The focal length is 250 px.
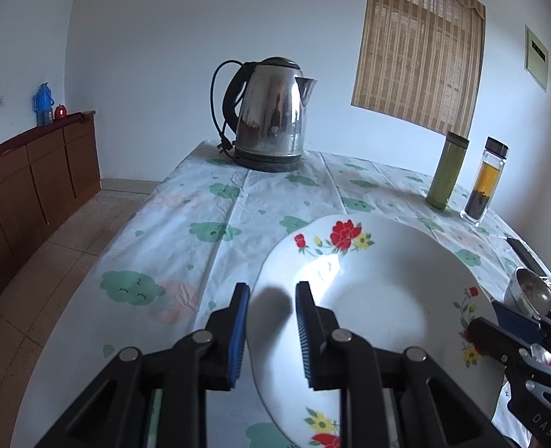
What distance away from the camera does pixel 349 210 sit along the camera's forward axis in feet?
1.33

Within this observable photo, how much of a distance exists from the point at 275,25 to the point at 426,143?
1481 millimetres

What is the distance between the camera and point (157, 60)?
1.39 metres

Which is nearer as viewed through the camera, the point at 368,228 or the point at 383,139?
the point at 368,228

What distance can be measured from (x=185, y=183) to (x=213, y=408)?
0.36m

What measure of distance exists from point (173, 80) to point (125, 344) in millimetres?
1871

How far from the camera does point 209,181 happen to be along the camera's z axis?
429mm

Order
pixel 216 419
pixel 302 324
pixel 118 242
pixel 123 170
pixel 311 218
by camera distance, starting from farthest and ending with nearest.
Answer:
pixel 123 170 > pixel 311 218 > pixel 118 242 > pixel 216 419 > pixel 302 324

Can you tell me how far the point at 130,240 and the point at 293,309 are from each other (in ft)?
0.77

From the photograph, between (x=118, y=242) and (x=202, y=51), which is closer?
(x=118, y=242)

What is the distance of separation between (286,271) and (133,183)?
220.9 cm

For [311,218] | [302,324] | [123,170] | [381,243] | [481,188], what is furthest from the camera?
[123,170]

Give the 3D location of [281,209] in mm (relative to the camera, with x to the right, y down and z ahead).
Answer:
(9, -21, 376)

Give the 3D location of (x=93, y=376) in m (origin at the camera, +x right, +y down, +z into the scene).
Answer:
(-0.140, 0.117, 0.122)

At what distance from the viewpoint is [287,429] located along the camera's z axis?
0.230ft

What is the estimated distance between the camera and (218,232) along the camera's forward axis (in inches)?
12.07

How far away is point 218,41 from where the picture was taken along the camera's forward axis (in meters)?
1.34

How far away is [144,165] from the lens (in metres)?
1.85

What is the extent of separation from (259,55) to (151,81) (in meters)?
0.84

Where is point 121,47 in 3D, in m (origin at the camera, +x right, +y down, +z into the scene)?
(-1.222, -1.412, 1.289)

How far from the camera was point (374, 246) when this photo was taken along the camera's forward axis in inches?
6.66

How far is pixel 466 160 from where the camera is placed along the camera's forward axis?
1706 mm

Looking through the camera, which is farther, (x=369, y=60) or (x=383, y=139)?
(x=383, y=139)
